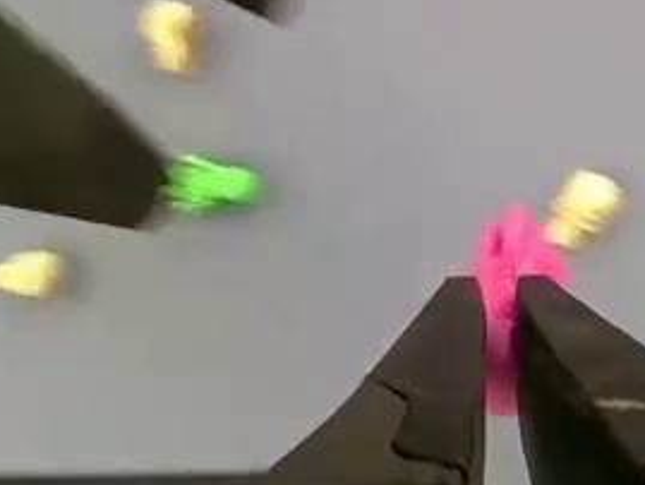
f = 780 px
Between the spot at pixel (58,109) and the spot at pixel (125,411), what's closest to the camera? spot at pixel (58,109)
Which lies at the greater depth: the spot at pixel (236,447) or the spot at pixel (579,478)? spot at pixel (236,447)
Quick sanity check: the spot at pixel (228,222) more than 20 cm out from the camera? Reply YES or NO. YES
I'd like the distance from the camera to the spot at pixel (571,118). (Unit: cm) 24.3
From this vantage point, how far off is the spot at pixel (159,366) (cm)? 27.5
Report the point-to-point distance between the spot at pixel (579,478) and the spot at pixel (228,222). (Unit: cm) 20.7
